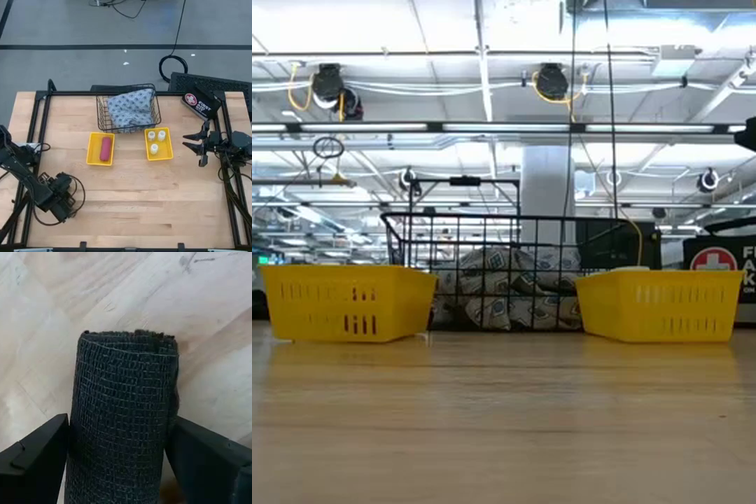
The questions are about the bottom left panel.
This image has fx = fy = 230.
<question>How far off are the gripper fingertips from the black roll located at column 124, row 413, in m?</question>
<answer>around 0.027 m</answer>
